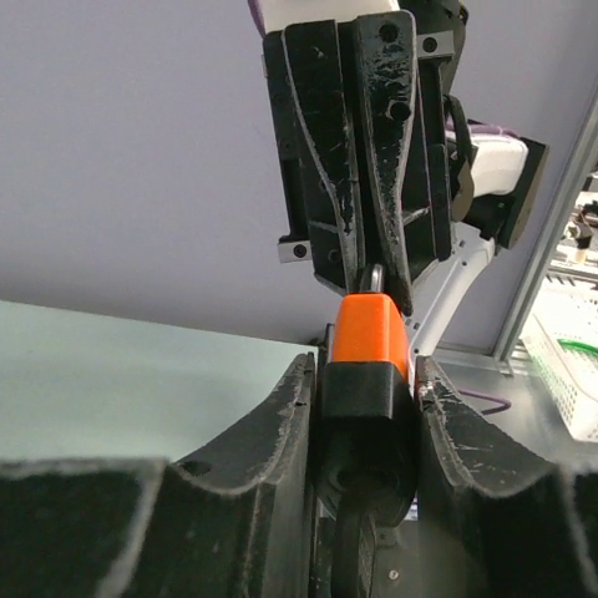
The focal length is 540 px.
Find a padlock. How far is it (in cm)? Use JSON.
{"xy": [369, 355], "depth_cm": 12.2}
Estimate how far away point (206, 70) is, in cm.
68.8
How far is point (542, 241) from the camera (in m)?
0.825
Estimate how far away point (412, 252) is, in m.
0.219
